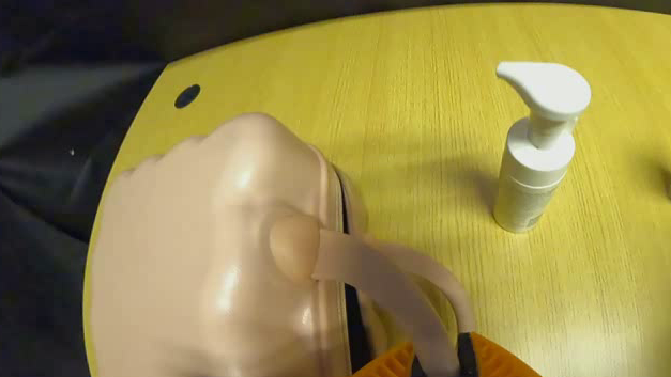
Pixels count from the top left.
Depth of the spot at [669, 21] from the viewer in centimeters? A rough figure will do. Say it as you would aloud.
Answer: thirty-three centimetres
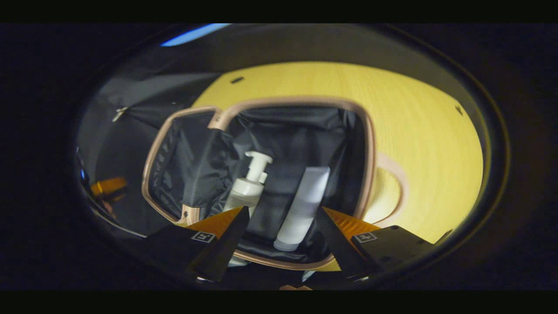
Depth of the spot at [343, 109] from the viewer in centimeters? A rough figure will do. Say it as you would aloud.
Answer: sixteen centimetres
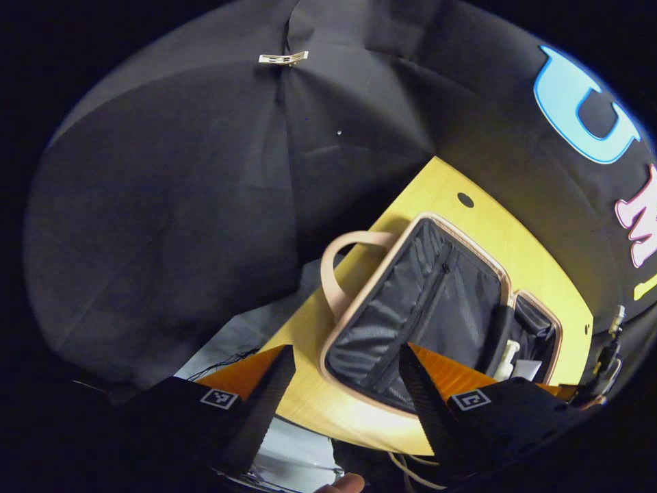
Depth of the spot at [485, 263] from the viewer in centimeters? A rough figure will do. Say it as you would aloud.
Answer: thirty-three centimetres
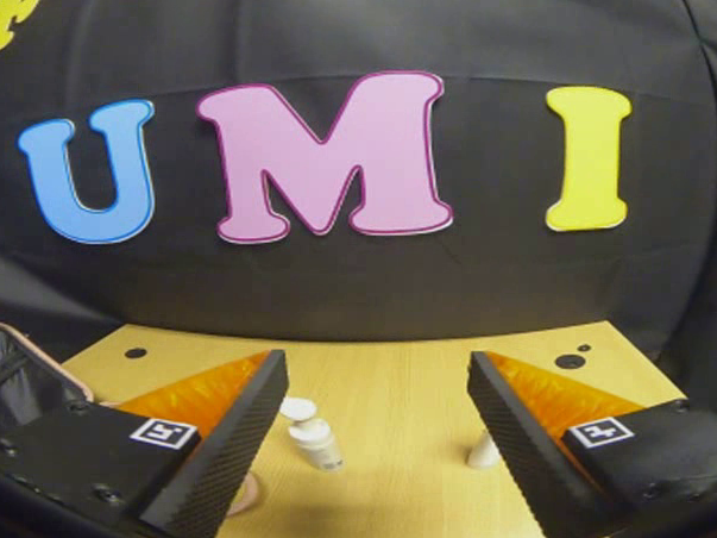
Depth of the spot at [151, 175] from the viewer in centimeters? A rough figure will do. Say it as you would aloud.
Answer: fifty-one centimetres
